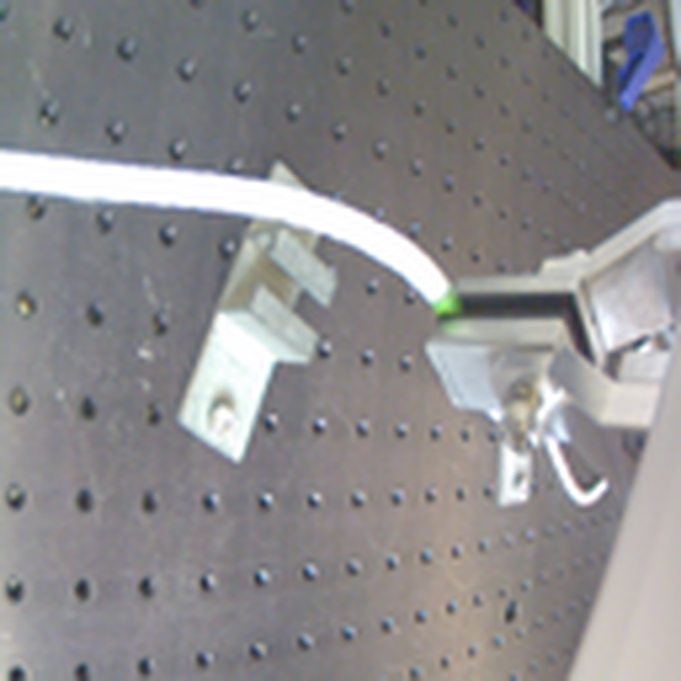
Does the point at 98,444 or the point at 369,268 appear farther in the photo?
the point at 369,268

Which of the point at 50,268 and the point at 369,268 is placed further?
the point at 369,268

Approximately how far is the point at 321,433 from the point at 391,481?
1.85 inches

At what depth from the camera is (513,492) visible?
331mm

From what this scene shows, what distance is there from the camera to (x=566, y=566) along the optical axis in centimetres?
38.0

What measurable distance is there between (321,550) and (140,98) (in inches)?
6.42

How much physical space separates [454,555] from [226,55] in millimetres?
229

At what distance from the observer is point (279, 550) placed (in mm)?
232

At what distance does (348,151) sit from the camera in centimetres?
25.4

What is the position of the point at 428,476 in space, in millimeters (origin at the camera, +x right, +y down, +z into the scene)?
(49, 54, 287)

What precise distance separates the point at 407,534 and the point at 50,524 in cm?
17.3

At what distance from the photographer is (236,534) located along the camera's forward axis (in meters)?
0.220

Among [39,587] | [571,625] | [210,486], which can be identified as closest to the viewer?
[39,587]

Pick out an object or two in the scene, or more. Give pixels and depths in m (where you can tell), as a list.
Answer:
- cable (188,194)
- fixture (252,337): 0.218 m

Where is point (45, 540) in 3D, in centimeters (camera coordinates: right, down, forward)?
(-10.1, 5.3, 17.4)

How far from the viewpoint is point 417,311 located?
0.281m

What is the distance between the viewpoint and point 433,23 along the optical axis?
0.955 feet

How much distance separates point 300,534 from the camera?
0.239m
